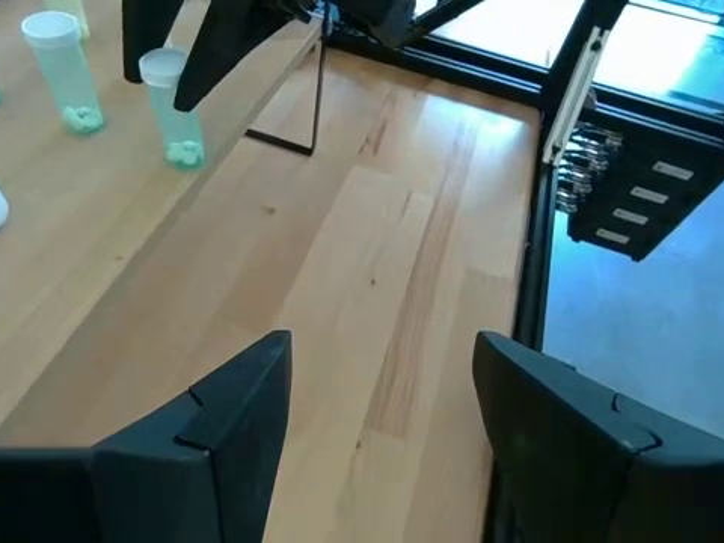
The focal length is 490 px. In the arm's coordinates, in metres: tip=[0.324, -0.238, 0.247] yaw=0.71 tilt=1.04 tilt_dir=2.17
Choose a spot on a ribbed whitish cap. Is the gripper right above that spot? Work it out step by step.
Ribbed whitish cap: pixel (52, 27)
Where the gripper would land: below the image
Error right in the image ≈ -0.151 m
Error up in the image ≈ 0.201 m
Image right, in the arm's axes = (cos(yaw), sin(yaw)) = (cos(0.71), sin(0.71)) = (0.758, 0.652)
Image up, in the arm's axes = (-sin(yaw), cos(yaw)) = (-0.652, 0.758)
Move = error right · image right + error up · image up = -0.151 · (0.758, 0.652) + 0.201 · (-0.652, 0.758) = (-0.246, 0.054) m
Target = tip + move = (0.324, -0.238) + (-0.246, 0.054) = (0.078, -0.184) m
Length of the move = √((-0.246)² + 0.054²) = 0.252 m
Lined up (within 0.02 m)? 0.252 ≥ 0.02, so no
